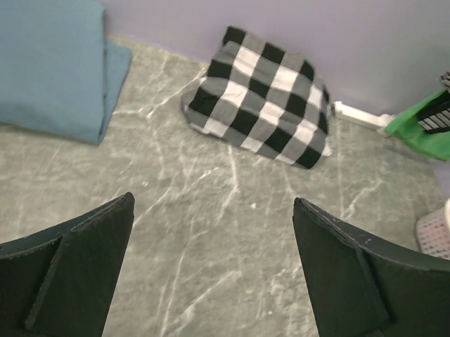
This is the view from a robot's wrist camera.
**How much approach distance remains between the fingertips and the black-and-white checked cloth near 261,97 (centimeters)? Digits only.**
32.2

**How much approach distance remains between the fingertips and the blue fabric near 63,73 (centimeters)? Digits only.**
25.6

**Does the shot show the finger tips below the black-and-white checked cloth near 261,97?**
yes

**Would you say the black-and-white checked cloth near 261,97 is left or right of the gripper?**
right

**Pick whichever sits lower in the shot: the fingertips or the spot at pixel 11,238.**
the spot at pixel 11,238

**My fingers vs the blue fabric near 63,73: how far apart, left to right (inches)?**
left by 8.5

